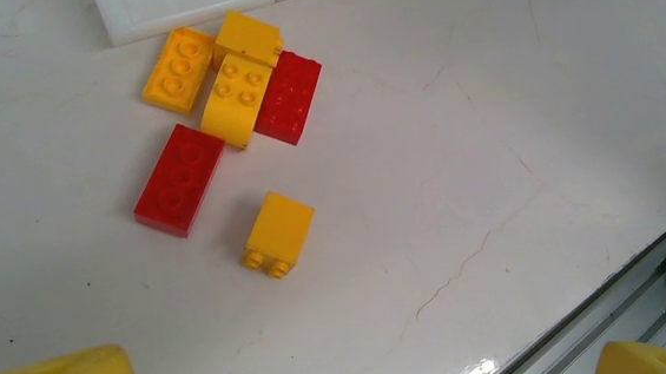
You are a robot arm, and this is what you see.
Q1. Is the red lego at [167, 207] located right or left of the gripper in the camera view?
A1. left

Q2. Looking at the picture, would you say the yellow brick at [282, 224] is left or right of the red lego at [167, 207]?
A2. right

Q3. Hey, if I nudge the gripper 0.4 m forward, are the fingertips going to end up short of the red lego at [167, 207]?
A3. no

